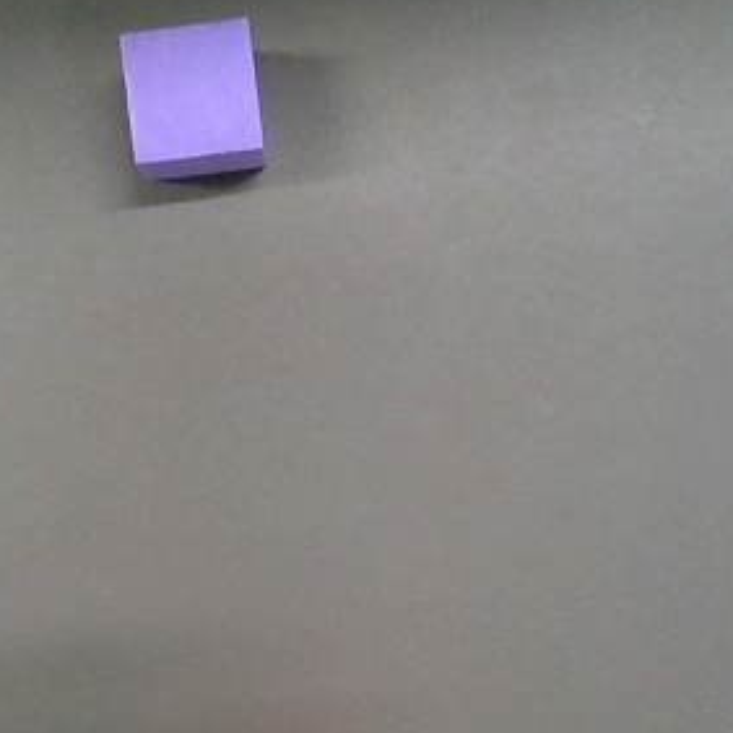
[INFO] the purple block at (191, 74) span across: 6 centimetres
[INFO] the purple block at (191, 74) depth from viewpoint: 47 centimetres
